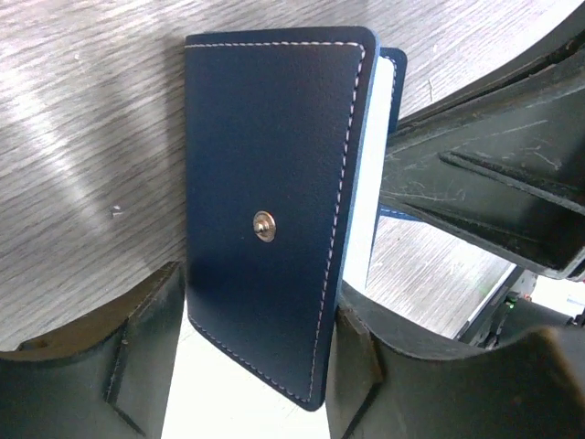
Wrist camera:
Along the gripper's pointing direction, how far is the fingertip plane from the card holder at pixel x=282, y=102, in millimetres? Approximately 8 millimetres.
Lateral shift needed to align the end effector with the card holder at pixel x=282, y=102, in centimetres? Roughly 1.1 centimetres right for the card holder at pixel x=282, y=102.
